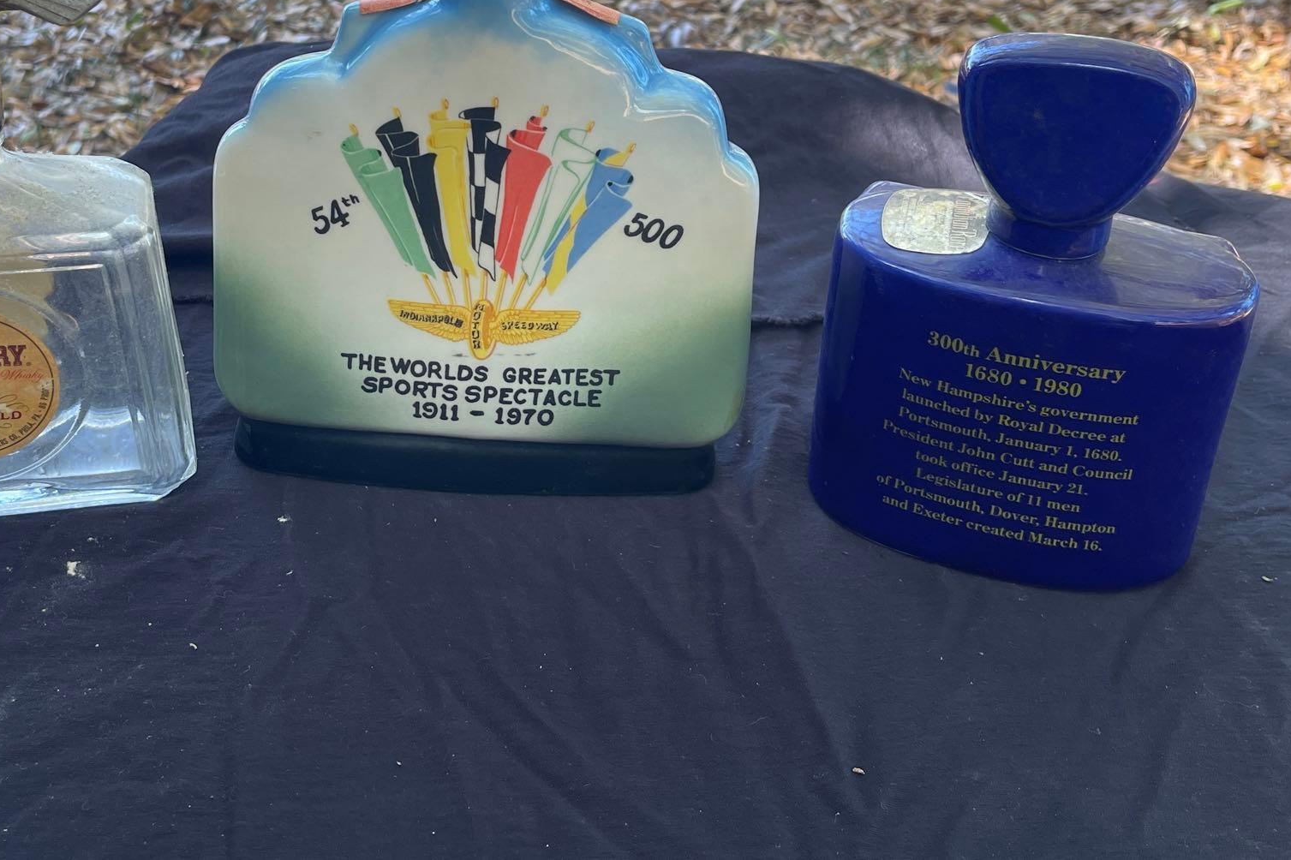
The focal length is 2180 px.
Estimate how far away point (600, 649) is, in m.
0.772
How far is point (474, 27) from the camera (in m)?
0.776
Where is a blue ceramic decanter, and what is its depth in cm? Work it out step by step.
Pixel: (1031, 332)
Opposite edges: (989, 574), (1087, 39)
Size in the image = sqrt((1087 - 989)^2 + (574 - 39)^2) = 544 px
True size ≈ 19.2 cm
Distance from the camera = focal length * true size / size in the image = 2180 * 19.2 / 544 = 76.9 cm
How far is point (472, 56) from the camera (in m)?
0.780
